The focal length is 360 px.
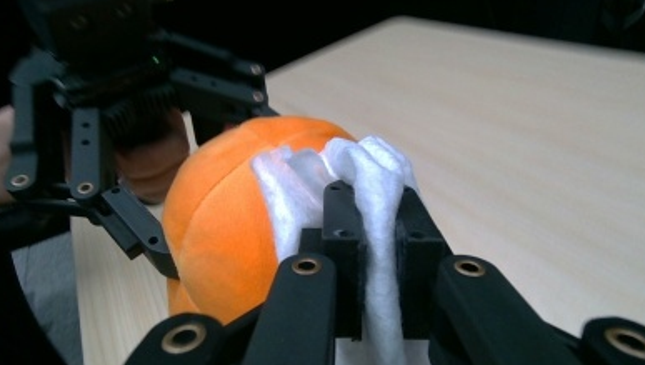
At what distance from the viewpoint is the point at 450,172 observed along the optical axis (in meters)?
0.309

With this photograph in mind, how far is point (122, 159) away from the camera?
198 mm

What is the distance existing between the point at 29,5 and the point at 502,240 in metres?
0.284

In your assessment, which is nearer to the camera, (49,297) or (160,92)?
(160,92)

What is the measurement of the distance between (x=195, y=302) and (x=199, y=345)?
5.2 centimetres

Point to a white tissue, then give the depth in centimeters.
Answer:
(344,177), 9.9 centimeters

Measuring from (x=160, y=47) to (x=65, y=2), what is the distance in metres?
0.044

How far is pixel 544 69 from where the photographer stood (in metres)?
0.401

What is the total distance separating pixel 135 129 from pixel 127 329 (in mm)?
155

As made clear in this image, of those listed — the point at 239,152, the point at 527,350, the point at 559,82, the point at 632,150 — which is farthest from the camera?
the point at 559,82

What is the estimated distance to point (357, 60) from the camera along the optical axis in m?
0.529

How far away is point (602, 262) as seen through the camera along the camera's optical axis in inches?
8.60

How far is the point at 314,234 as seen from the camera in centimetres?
8.5

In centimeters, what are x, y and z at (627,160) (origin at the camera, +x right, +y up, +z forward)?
(23.7, 1.7, 27.5)

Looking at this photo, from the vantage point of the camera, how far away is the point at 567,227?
24.3 centimetres

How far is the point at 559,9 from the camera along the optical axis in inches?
52.03

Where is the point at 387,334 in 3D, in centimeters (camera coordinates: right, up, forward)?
(1.4, -3.2, 7.5)

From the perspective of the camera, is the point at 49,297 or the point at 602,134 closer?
the point at 602,134
